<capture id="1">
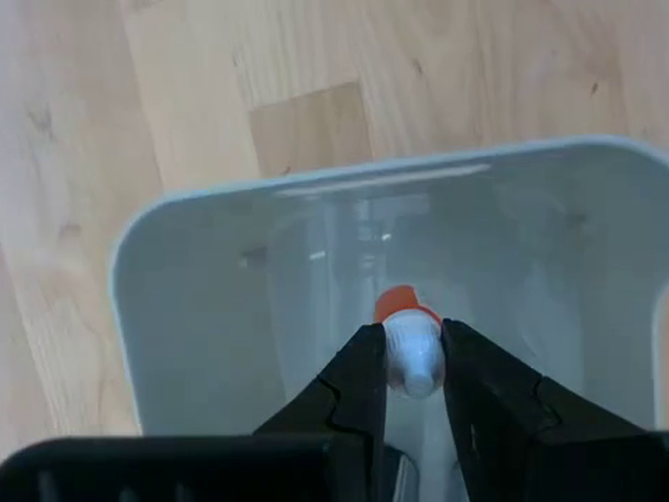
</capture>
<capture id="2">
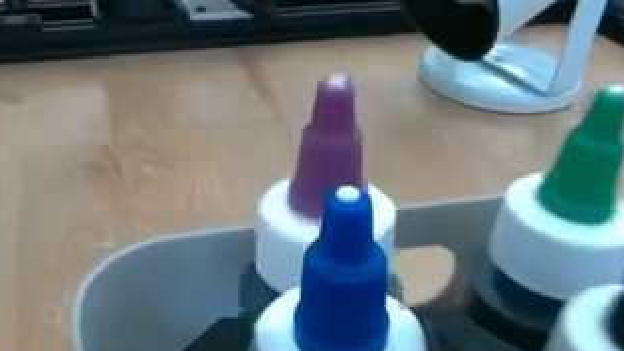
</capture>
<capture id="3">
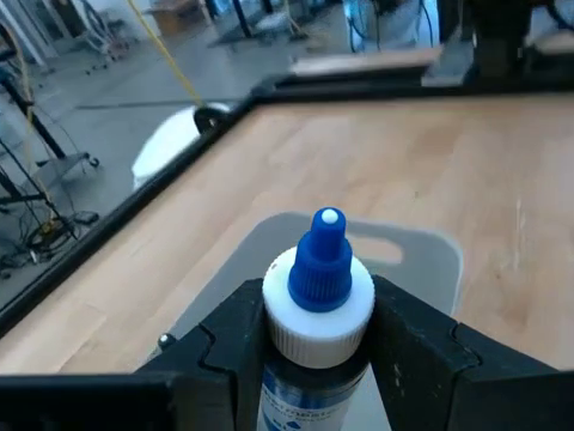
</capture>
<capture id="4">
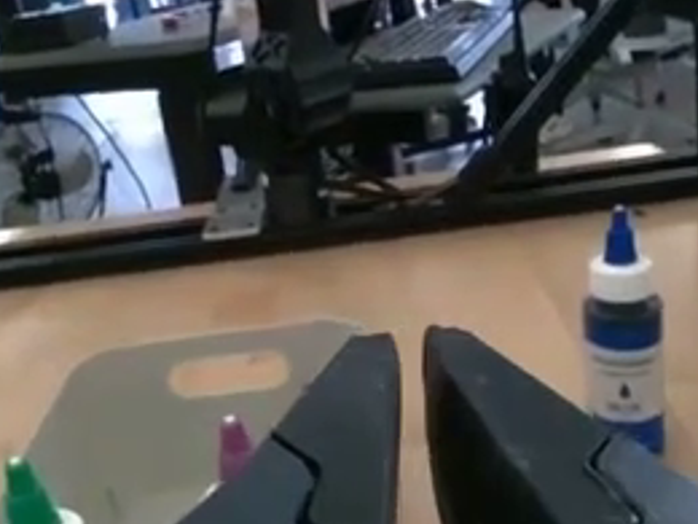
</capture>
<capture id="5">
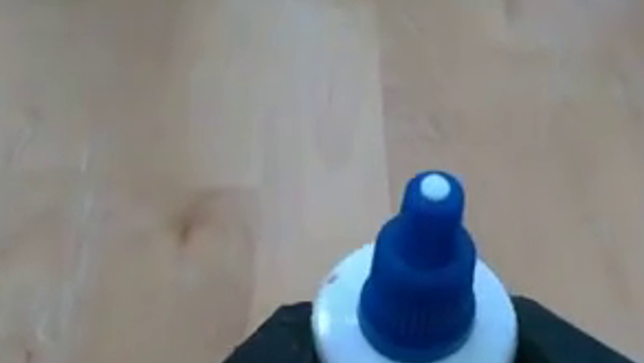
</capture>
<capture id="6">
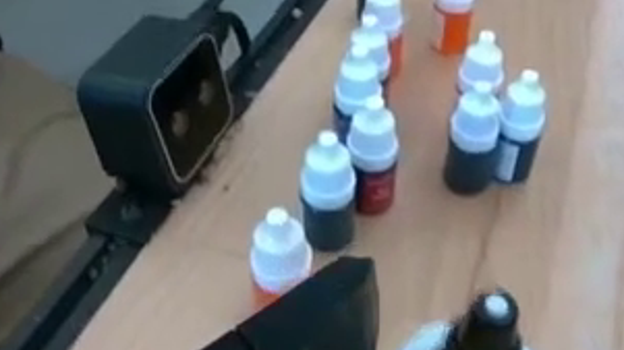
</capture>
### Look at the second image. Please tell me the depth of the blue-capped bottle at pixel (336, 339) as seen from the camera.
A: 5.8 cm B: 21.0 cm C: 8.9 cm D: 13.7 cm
C: 8.9 cm

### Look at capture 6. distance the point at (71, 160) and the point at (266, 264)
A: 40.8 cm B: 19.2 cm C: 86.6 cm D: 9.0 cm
A: 40.8 cm

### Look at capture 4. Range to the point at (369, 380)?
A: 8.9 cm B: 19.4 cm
A: 8.9 cm

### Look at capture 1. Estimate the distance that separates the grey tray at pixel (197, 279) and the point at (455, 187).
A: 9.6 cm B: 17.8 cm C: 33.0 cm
A: 9.6 cm

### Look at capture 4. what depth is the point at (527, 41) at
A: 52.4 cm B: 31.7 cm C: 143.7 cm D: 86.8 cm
D: 86.8 cm

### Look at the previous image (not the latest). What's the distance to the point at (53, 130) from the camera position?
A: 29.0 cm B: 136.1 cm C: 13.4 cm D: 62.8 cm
A: 29.0 cm

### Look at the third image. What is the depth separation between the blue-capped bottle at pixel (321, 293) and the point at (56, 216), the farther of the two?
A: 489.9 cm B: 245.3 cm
B: 245.3 cm

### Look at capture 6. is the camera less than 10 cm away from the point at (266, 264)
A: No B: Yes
A: No

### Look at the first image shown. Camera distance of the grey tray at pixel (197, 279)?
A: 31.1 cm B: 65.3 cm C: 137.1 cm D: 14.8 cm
D: 14.8 cm

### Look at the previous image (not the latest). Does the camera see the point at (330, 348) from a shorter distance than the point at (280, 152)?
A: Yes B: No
A: Yes

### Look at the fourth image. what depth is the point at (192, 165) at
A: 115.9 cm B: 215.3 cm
A: 115.9 cm

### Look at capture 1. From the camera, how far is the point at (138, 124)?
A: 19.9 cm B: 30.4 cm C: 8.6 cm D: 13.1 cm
A: 19.9 cm

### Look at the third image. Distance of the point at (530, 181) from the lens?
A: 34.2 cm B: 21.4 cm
A: 34.2 cm

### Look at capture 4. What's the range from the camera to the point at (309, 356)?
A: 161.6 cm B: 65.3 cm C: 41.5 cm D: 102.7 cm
C: 41.5 cm

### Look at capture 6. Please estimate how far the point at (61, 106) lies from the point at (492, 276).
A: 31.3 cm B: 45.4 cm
B: 45.4 cm

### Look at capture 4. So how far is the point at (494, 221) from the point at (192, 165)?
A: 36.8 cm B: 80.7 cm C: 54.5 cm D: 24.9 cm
C: 54.5 cm

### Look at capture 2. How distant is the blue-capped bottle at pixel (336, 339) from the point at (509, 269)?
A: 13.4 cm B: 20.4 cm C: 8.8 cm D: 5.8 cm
D: 5.8 cm

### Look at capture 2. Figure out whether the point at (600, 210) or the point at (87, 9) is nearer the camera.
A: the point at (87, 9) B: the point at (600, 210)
B: the point at (600, 210)

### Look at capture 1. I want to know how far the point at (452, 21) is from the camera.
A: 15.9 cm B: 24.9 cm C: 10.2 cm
A: 15.9 cm

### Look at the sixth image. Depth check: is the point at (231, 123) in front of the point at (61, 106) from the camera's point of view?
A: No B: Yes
B: Yes

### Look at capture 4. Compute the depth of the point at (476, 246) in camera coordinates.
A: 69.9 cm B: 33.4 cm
A: 69.9 cm

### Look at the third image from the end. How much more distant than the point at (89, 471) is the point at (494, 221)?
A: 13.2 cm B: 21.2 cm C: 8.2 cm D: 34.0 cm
D: 34.0 cm

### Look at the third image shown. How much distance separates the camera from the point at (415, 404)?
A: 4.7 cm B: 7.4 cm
B: 7.4 cm

